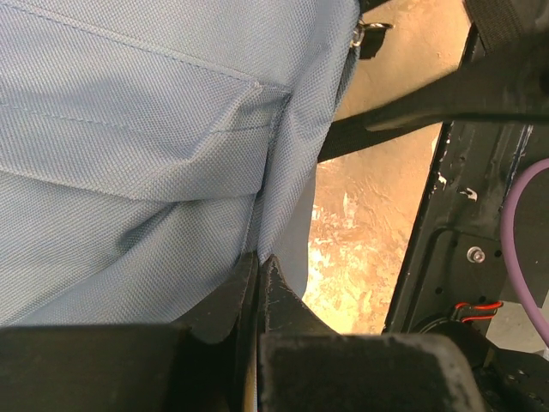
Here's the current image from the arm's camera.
- Estimate the camera's range to the point at (x=211, y=183). Measure in cm. A rough figure will do.
- 12 cm
- The point at (x=214, y=324) vs the point at (x=495, y=286), which is nearer the lens?
- the point at (x=214, y=324)
- The point at (x=7, y=118) vs the point at (x=359, y=365): is the first one farther from the camera? (Y/N)
- Y
